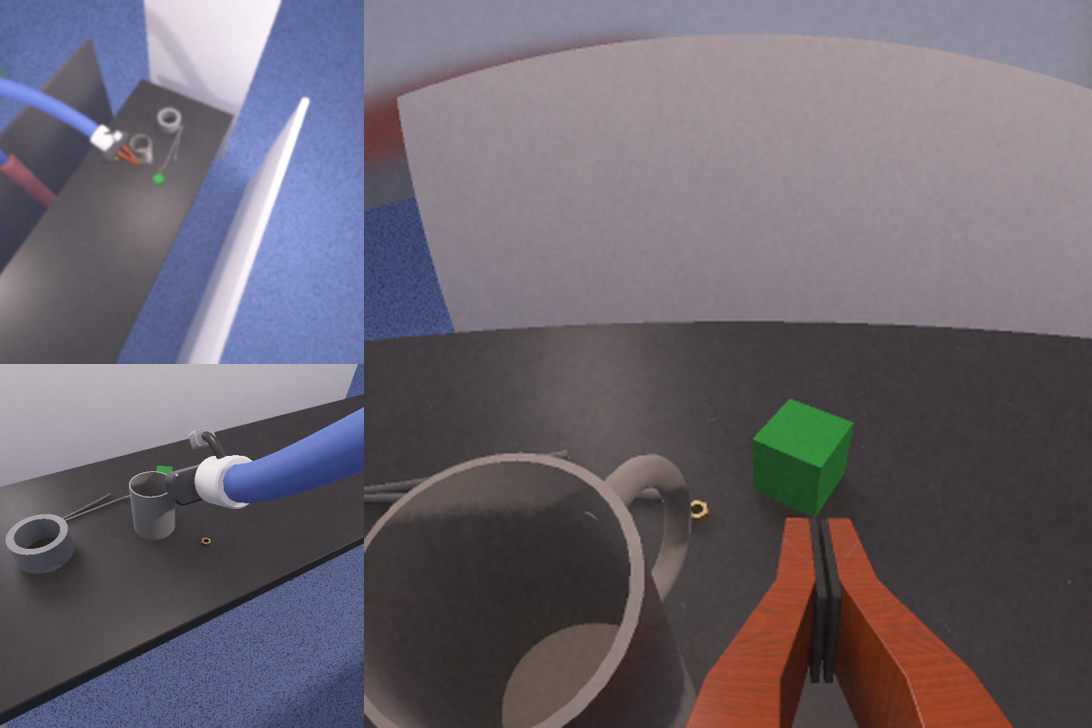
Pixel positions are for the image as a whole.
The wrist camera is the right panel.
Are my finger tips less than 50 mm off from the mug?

no

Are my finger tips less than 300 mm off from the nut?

yes

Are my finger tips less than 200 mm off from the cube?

yes

